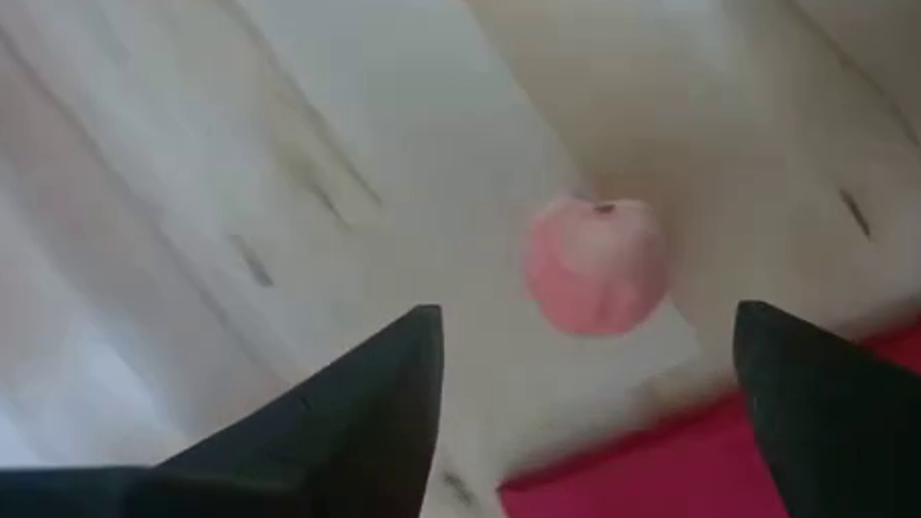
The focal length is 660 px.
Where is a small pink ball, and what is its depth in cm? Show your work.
Location: (596, 249)
Endpoints: (526, 267), (669, 267)
Size in the image = 669 - 526 = 143 px
Physical size: about 3.0 cm
Depth = focal length * physical size / size in the image = 660 * 3.0 / 143 = 13.8 cm
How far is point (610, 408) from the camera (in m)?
0.162
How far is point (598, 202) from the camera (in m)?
0.150
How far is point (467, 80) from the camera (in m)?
0.150
